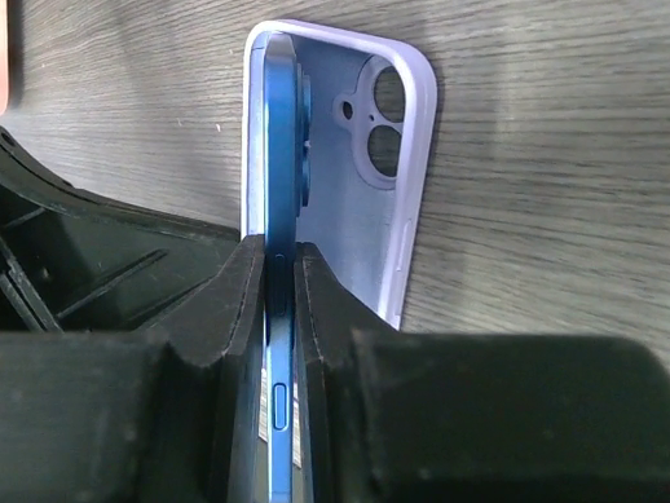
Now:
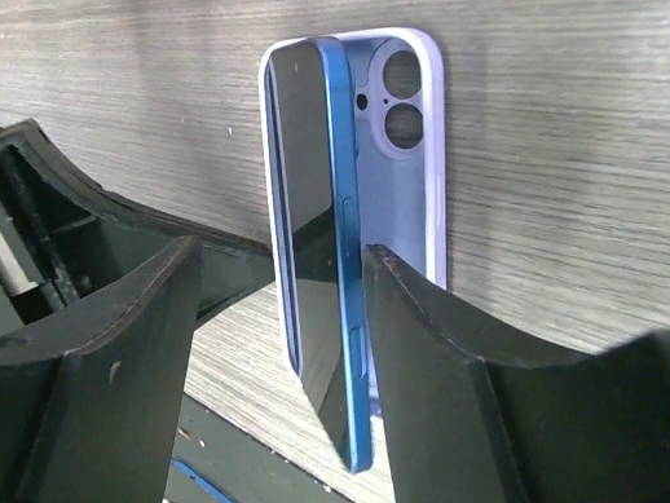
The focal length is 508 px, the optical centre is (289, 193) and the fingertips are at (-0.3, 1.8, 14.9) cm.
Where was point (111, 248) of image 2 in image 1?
[75, 243]
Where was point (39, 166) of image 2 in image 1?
out of view
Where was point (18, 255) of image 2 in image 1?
out of view
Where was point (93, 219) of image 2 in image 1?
[42, 211]
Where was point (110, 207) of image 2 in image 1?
[61, 198]
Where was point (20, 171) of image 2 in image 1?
out of view
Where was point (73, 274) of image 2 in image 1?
[27, 266]
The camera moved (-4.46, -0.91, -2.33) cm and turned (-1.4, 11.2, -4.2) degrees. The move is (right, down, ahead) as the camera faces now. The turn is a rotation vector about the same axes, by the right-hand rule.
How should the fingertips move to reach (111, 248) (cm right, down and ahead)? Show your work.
In image 1: (75, 243)
Lens distortion: small
Corrected for the turn = (75, 243) rotated by (1.4, -11.2, 4.2) degrees = (-57, 214)
Shift in x = -57 − 111 = -168 px
Pixels from centre = -57 − 289 = -346 px
Depth = (focal length × move right − pixels from centre × move ahead) / shift = (508 × (-4.46) − (-346) × (-2.33)) / (-168) = (-2265.68 − 806.18) / (-168) = -3071.86 / (-168) = 18.3 cm
Right of the camera = (x − centre x) × depth / focal length = (111 − 289) × 18.3 / 508 = -6.4 cm
Down from the camera = (y − centre y) × depth / focal length = (248 − 193) × 18.3 / 508 = 2.0 cm
Offset = (right, down, depth) − fingertips = (-6.4, 2.0, 18.3) − (-0.3, 1.8, 14.9) = (-6.1, 0.2, 3.4) cm
Between the fingers? no
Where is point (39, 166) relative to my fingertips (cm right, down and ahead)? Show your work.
In image 1: out of view, so can't triangulate
Estimated depth ≈ 16.8 cm
Right of the camera = (x − centre x) × depth / focal length = (39 − 289) × 16.8 / 508 = -8.3 cm
Down from the camera = (y − centre y) × depth / focal length = (166 − 193) × 16.8 / 508 = -0.9 cm
Offset = (right, down, depth) − fingertips = (-8.3, -0.9, 16.8) − (-0.3, 1.8, 14.9) = (-8.0, -2.7, 1.9) cm
Between the fingers? no
